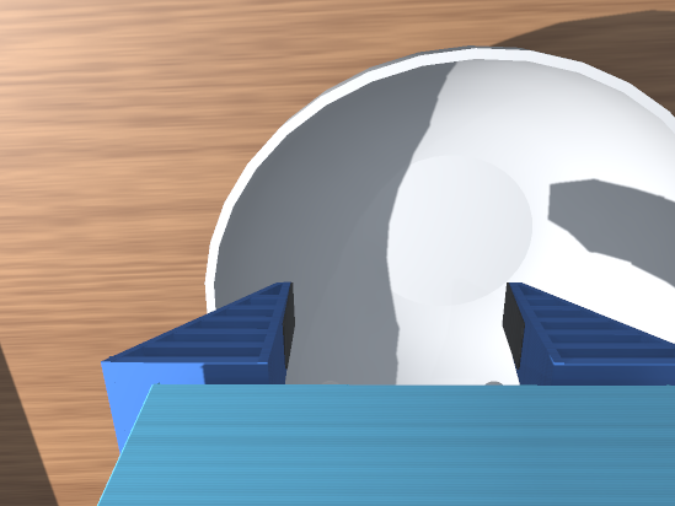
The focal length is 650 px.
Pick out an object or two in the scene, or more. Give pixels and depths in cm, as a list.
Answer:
- bowl [472,215]: 26.7 cm

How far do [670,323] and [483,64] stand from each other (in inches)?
4.85

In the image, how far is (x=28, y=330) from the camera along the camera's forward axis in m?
0.308

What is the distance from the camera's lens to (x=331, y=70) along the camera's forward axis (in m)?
0.243

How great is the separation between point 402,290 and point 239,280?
0.078 m

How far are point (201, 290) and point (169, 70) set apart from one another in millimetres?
99

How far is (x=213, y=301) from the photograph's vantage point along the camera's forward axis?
223 millimetres

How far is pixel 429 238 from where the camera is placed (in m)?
0.273

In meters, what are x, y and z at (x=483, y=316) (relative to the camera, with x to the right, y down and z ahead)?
(0.065, 0.028, 0.289)

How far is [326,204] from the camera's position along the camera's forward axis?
26.1 centimetres

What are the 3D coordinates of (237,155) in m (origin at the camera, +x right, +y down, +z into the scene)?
(-0.040, -0.039, 0.261)

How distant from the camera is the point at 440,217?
0.268m

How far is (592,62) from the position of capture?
23.8 centimetres

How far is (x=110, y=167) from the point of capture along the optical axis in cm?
26.6

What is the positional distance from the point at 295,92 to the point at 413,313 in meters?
0.111
